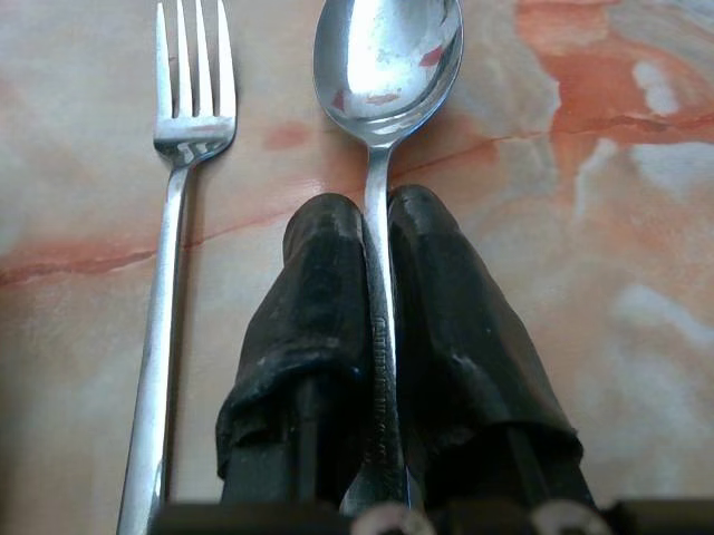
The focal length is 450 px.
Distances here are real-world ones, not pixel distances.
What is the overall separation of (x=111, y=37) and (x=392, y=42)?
10.7 centimetres

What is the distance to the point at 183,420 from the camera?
89 mm

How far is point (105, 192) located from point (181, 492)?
0.081m

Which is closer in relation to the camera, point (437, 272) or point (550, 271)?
point (437, 272)

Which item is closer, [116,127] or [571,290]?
[571,290]

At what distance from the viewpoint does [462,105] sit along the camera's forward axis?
13.7 centimetres

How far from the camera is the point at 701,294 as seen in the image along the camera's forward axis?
0.341 ft

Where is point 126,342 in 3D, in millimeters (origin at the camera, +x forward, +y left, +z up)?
(98, 49, -18)

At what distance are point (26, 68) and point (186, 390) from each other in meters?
0.133

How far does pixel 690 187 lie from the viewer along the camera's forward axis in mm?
122

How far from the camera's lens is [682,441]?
3.46 inches

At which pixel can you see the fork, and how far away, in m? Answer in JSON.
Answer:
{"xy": [177, 201], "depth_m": 0.114}

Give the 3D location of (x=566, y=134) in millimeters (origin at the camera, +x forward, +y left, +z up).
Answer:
(132, -64, 38)

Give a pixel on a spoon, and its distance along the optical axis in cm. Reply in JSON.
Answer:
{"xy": [385, 61], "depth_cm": 11.6}

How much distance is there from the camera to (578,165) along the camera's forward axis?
126 mm

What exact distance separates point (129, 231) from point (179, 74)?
0.056m

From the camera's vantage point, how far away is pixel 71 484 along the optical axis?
3.29 inches

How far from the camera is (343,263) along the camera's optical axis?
0.234ft

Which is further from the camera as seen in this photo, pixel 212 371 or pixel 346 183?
pixel 346 183
